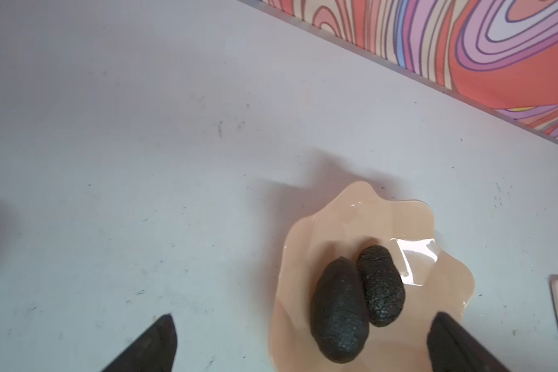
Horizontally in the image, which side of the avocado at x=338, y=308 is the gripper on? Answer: Left.
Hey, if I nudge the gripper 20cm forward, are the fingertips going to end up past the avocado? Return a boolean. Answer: True
